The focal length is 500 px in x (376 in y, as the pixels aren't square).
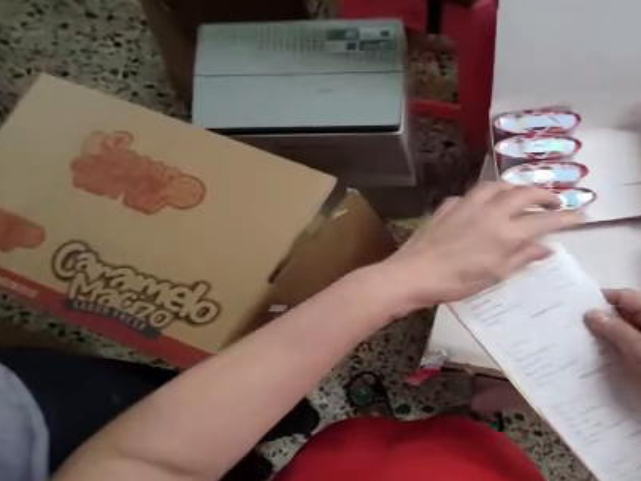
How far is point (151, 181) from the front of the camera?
620 mm

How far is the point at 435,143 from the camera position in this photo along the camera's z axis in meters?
1.269

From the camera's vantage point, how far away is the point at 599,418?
32.3 centimetres

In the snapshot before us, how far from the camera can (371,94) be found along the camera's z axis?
80.6 cm

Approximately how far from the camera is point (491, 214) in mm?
312

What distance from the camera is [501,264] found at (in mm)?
297

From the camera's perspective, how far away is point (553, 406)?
332 mm

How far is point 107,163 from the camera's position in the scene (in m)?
0.639
